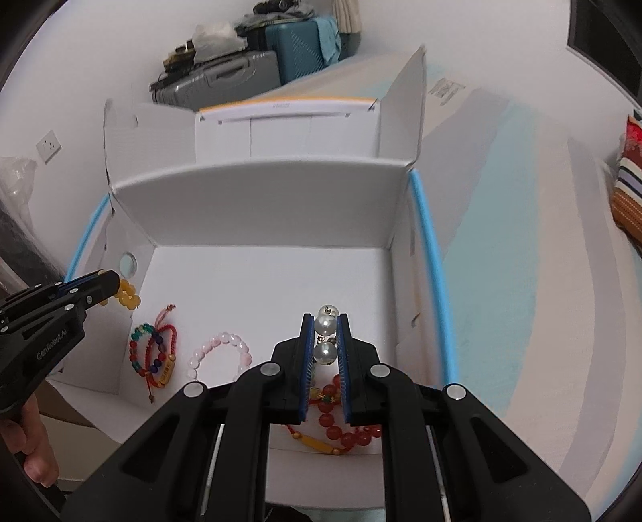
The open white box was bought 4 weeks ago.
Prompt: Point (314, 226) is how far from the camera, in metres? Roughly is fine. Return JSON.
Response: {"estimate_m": 0.26}

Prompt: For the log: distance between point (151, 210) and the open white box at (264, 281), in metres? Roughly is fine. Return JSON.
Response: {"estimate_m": 0.17}

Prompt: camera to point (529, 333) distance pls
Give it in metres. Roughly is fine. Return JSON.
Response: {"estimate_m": 0.21}

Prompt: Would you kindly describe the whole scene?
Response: An open white box with blue edges on its sides holds beaded bracelets, including a pink one and a red one, while black gripper jaws hold shiny pale beads above it. To the right is a surface with pastel stripes and a striped cushion at the edge. Suitcases with things piled on them stand against a white wall at the back, and part of a hand shows at the lower left.

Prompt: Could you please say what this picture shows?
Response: A black gripper holds a pale, shiny beaded item over an open white box with several colourful beaded bracelets in it.

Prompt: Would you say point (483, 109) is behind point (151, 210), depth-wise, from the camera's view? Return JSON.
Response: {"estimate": true}

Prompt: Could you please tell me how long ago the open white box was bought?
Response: 4 weeks ago

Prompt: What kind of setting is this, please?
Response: It looks like a bedroom, with a bed or mattress covered in pastel stripes.

